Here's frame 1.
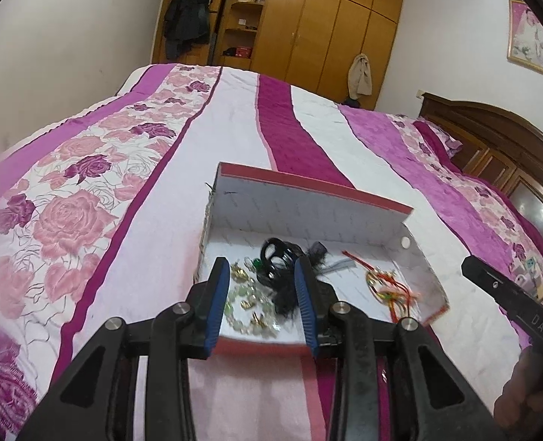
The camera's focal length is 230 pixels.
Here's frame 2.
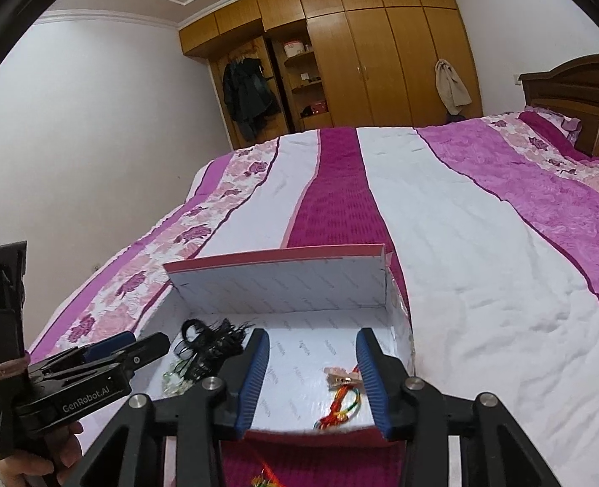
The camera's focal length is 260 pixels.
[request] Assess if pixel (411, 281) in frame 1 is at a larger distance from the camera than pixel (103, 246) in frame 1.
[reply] yep
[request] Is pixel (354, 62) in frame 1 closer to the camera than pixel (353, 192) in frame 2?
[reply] nope
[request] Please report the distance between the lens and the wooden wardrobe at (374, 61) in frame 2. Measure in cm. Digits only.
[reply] 195.1
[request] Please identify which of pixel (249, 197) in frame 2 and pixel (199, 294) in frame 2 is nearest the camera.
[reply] pixel (199, 294) in frame 2
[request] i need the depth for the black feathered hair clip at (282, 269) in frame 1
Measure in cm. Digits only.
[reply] 20.8
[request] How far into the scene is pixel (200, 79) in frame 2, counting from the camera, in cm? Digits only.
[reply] 254.0
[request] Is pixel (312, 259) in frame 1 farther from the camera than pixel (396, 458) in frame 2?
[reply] yep
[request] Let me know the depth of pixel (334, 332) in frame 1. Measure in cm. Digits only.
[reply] 7.3
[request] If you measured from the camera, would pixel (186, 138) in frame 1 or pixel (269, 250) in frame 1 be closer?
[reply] pixel (269, 250) in frame 1
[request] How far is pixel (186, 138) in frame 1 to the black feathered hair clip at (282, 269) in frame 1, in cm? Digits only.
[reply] 39.4
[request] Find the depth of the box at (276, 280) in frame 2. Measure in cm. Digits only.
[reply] 28.1
